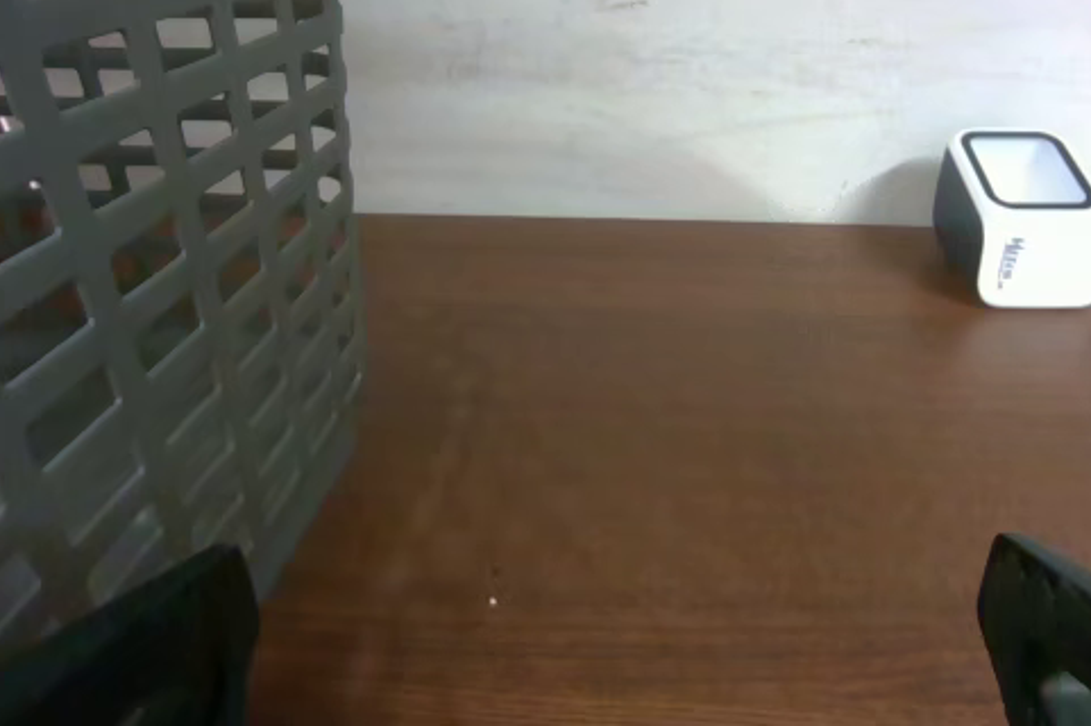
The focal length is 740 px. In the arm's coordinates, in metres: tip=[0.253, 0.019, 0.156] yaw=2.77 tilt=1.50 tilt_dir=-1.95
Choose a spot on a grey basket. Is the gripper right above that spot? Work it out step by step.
Grey basket: at (130, 343)
Spot straight below the gripper: below the image
Error right in the image ≈ -0.120 m
Error up in the image ≈ 0.087 m
Image right, in the arm's axes = (cos(yaw), sin(yaw)) = (cos(2.77), sin(2.77)) = (-0.932, 0.363)
Image up, in the arm's axes = (-sin(yaw), cos(yaw)) = (-0.363, -0.932)
Move = error right · image right + error up · image up = -0.120 · (-0.932, 0.363) + 0.087 · (-0.363, -0.932) = (0.080, -0.125) m
Target = tip + move = (0.253, 0.019) + (0.080, -0.125) = (0.333, -0.106) m
Length of the move = √(0.080² + (-0.125)²) = 0.148 m
Lined up (within 0.02 m)? 0.148 ≥ 0.02, so no
